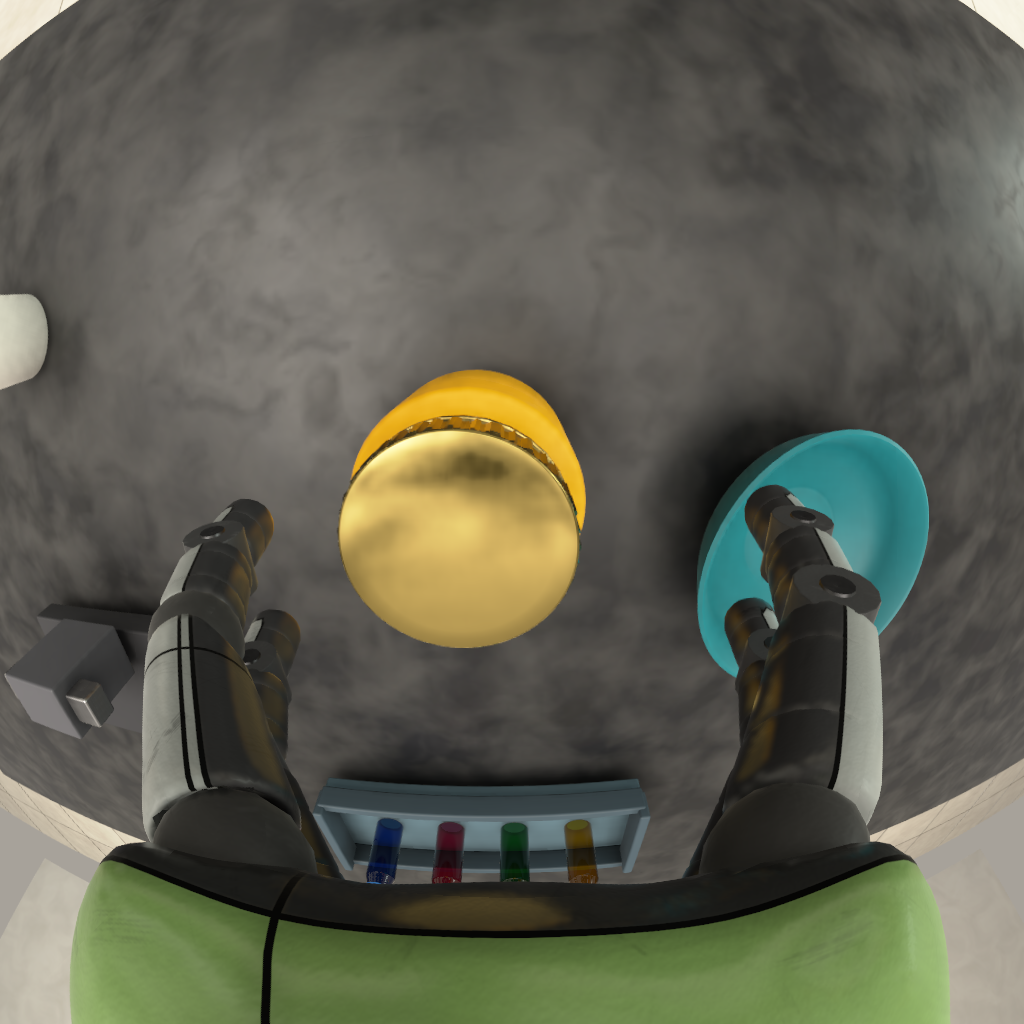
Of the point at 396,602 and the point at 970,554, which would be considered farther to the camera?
the point at 970,554

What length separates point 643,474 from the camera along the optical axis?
9.71 inches

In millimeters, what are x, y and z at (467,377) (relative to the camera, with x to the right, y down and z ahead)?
(-18, -54, 191)

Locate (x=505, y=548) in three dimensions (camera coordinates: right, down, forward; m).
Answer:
(-0.002, 0.011, 0.149)

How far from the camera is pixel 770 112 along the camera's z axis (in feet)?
0.556

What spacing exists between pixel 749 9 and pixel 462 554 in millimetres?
321

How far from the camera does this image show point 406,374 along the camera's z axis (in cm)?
22.7

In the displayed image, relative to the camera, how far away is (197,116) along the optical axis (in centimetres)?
16.5

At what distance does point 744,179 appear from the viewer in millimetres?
187

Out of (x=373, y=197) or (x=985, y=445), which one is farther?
(x=985, y=445)

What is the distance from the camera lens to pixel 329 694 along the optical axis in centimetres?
30.5

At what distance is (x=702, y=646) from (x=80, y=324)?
0.447 metres

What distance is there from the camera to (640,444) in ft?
0.789

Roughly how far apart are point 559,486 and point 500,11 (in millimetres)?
241

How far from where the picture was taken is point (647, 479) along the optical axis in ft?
0.813

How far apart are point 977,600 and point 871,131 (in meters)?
0.379

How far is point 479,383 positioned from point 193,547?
0.115 metres

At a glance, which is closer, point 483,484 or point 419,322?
point 483,484

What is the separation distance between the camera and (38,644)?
20.9 cm

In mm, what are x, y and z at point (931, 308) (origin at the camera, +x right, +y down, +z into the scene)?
(257, -124, 204)

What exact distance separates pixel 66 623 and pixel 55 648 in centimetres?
3.2

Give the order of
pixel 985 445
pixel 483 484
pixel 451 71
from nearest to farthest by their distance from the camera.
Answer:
pixel 483 484 → pixel 451 71 → pixel 985 445

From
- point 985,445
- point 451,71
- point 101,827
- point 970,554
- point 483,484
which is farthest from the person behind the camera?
point 101,827
